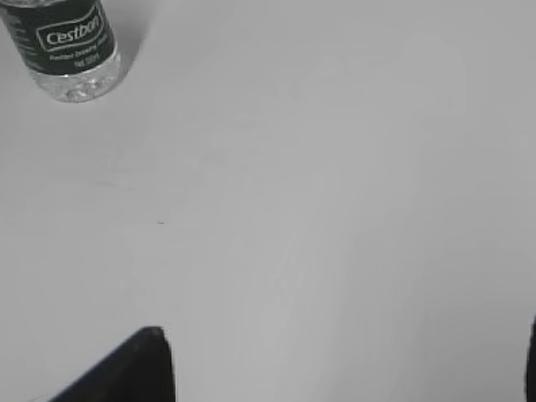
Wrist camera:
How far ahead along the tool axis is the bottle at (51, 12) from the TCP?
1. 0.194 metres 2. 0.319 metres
2

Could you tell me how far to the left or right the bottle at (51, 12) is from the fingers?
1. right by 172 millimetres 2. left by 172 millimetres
2

